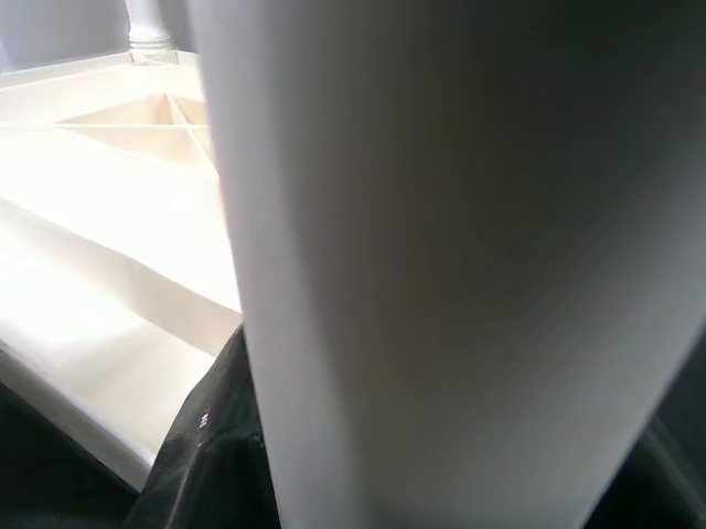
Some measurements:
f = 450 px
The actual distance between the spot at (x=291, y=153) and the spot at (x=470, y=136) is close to 2.1 cm.
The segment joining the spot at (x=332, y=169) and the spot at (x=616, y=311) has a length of 3.9 cm.
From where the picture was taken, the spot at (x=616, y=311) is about 5.5 cm away.
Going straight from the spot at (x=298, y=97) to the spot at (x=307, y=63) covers 0.4 cm.
